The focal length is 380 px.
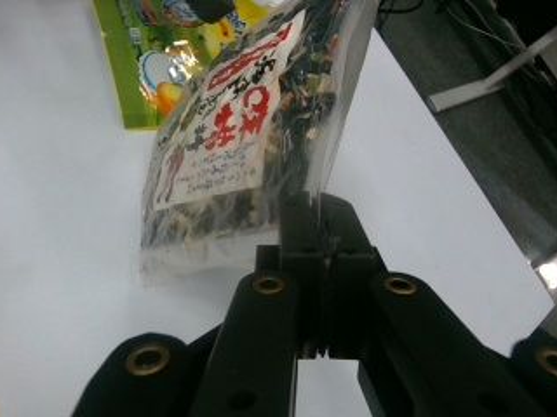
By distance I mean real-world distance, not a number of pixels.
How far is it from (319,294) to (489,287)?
1.327 ft

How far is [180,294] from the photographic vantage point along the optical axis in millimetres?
290

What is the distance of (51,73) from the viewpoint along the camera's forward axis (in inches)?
12.20

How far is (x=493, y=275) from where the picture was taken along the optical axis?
42.0 centimetres

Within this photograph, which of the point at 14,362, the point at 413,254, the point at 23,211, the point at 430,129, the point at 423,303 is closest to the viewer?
the point at 423,303

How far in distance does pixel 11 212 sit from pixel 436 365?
30.2cm

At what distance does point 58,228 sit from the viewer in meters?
0.274

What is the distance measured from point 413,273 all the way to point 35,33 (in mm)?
408

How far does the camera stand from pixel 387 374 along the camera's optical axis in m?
0.067

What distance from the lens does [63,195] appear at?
28.3 centimetres

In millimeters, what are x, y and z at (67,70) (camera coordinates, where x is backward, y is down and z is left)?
(-316, -117, 179)

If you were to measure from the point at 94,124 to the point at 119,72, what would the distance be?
49mm

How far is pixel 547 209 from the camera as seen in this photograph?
1544 mm

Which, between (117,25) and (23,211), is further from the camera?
(117,25)

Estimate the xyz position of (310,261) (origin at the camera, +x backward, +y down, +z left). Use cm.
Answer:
(-7.9, 1.1, -0.7)

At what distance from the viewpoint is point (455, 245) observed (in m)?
0.414

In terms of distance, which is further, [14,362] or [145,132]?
[145,132]

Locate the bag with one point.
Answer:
(249, 131)
